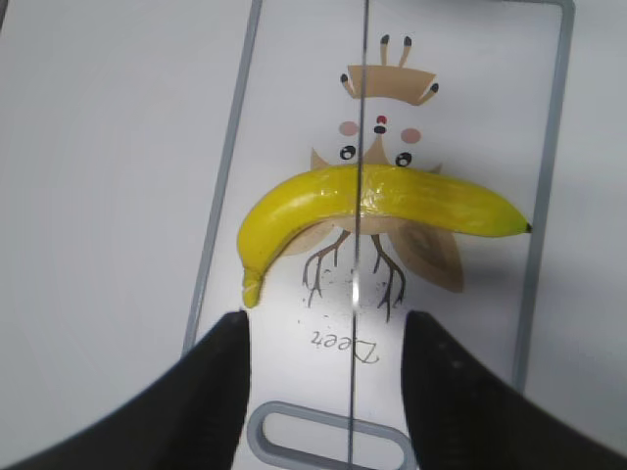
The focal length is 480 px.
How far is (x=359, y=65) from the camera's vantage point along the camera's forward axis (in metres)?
0.339

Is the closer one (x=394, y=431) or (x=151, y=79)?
(x=394, y=431)

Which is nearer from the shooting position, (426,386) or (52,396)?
(426,386)

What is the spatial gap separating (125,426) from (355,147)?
281 mm

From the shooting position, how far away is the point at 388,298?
32.1 cm

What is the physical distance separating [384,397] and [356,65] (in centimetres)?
22.7

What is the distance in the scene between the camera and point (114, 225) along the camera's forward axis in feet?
1.205

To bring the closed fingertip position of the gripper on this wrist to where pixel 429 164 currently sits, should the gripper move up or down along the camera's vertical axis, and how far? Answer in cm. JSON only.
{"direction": "up", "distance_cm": 7.1}

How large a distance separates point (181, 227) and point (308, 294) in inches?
4.23

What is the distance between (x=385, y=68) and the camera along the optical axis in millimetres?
337

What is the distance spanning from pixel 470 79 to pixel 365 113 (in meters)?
0.073

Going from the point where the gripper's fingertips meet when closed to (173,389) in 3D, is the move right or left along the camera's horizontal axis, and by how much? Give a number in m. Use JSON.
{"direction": "left", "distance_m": 0.026}

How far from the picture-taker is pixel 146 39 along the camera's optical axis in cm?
37.4

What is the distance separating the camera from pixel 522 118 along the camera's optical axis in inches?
12.55

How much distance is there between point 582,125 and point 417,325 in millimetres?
264

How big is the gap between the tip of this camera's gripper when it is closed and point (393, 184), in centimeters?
18.8

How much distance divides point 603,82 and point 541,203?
8.7 centimetres

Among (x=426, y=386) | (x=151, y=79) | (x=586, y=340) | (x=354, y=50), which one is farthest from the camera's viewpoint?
(x=151, y=79)

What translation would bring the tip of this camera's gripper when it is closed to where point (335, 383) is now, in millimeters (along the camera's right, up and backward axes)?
(11, -76, -203)

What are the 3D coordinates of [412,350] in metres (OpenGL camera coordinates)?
(0.022, -0.030, -0.112)

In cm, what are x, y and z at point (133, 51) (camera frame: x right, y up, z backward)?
(-14.1, 13.1, -37.5)

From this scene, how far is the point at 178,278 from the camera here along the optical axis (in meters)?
0.354

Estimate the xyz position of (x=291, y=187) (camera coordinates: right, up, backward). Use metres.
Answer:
(-0.016, 0.021, -0.306)

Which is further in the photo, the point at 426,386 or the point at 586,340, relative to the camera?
the point at 586,340

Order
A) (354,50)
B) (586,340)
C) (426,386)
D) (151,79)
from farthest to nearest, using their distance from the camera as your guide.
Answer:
1. (151,79)
2. (354,50)
3. (586,340)
4. (426,386)

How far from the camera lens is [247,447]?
33.1cm

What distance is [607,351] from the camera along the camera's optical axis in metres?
0.300
